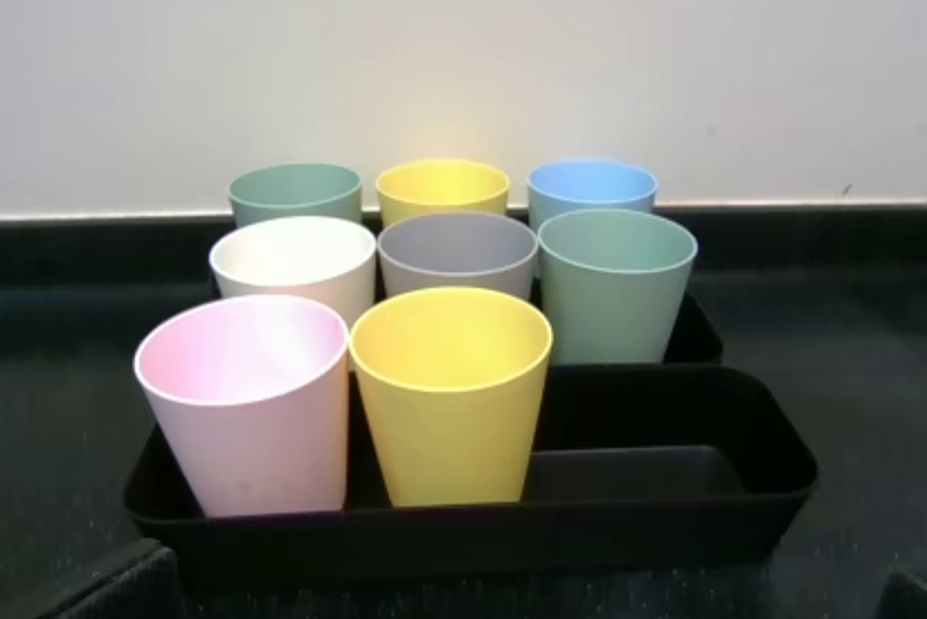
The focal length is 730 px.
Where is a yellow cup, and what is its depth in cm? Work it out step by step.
Location: (451, 343)
Opposite edges: (451, 289), (451, 503)
Apparent size = 503 - 289 = 214 px
Real size: about 8.6 cm
Depth = focal length * real size / apparent size = 730 * 8.6 / 214 = 29.3 cm
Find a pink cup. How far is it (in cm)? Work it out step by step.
Location: (241, 374)
Opposite edges: (241, 298), (241, 514)
Apparent size = 514 - 298 = 216 px
Real size: about 8.5 cm
Depth = focal length * real size / apparent size = 730 * 8.5 / 216 = 28.7 cm
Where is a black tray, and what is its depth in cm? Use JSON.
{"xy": [671, 467], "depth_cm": 34.2}
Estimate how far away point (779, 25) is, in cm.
43.9
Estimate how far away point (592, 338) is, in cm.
34.5
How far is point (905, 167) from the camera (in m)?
0.496
